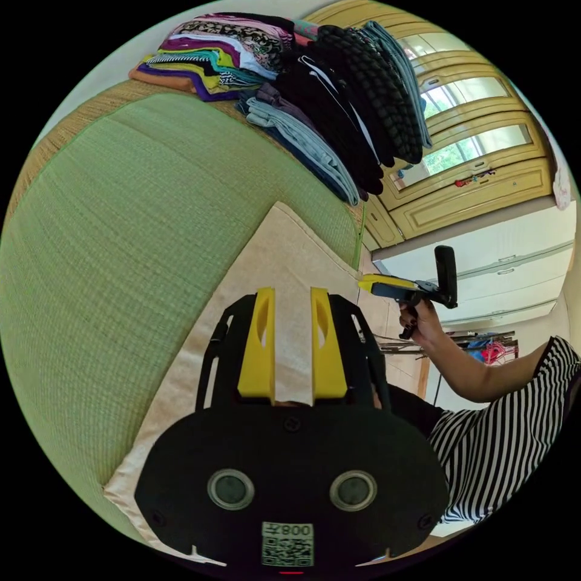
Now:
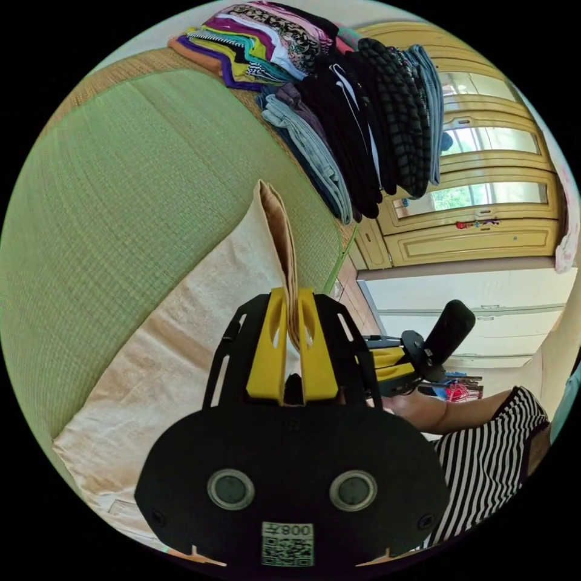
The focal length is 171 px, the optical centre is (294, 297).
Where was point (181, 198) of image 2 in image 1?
[195, 211]
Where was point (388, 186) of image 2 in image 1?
[386, 159]
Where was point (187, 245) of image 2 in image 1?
[212, 255]
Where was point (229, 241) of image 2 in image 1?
[254, 243]
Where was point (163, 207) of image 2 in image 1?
[179, 223]
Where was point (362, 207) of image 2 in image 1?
[366, 186]
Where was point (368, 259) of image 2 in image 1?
[378, 238]
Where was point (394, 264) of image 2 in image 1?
[406, 237]
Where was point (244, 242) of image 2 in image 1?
[266, 241]
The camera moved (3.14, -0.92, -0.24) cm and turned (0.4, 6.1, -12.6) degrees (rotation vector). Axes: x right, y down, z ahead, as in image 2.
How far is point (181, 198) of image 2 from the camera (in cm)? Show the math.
In image 1: (195, 211)
Lens distortion: too large to triangulate
Estimated depth ≈ 19.8 cm
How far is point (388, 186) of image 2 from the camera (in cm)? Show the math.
In image 1: (386, 159)
Lens distortion: too large to triangulate
Estimated depth ≈ 37.6 cm
